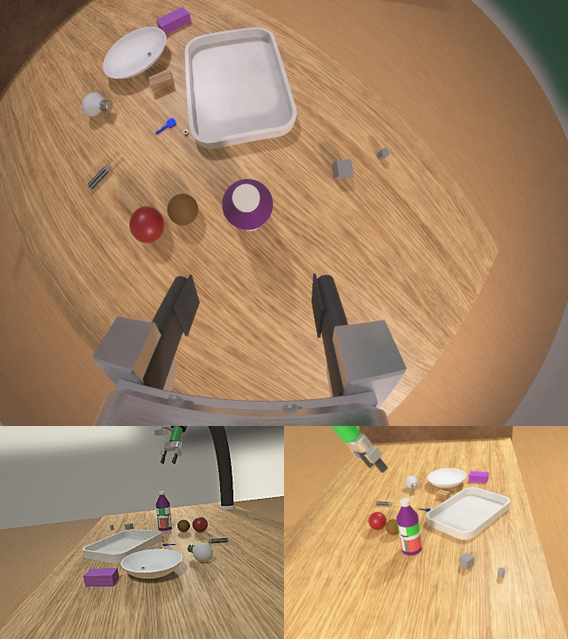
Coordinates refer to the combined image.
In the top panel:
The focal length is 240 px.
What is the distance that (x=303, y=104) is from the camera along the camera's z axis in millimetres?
470

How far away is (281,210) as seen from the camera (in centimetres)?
44.4

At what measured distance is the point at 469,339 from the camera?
1157 millimetres

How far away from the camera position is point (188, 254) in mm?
414

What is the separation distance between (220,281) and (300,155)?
0.940 ft

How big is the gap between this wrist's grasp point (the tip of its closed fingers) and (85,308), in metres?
0.527

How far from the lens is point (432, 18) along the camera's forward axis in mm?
1431

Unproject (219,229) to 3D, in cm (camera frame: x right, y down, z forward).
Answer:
(-11.9, 3.0, 42.6)

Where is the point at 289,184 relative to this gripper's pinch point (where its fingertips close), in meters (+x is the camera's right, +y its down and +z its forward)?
(0.028, -0.095, 0.329)

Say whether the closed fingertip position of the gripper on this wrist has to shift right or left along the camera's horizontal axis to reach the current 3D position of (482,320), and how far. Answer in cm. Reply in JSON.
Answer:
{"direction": "right", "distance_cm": 149.8}

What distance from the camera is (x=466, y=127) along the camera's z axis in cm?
129.7

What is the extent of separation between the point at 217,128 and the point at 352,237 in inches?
13.69

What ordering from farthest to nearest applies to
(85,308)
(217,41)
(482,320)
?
(482,320) > (217,41) > (85,308)

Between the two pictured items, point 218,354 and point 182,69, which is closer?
point 218,354

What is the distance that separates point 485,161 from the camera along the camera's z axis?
1.297 meters

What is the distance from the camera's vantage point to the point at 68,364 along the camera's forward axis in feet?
2.658

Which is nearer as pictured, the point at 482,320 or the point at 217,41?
the point at 217,41

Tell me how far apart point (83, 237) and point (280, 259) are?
17.16 inches

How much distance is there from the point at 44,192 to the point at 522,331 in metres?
3.346

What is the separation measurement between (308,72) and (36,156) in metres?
0.752

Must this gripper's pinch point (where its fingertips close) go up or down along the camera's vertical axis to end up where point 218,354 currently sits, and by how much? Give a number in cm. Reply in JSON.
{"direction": "down", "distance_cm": 24.0}

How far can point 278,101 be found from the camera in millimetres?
460

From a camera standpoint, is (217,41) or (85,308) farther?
(217,41)

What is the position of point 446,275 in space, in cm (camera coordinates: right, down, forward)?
(40.6, 15.7, 48.1)

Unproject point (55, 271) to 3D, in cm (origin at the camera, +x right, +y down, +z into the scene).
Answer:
(-54.6, 13.8, 36.2)

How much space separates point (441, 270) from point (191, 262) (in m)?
0.567

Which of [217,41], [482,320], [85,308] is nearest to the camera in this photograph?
[85,308]
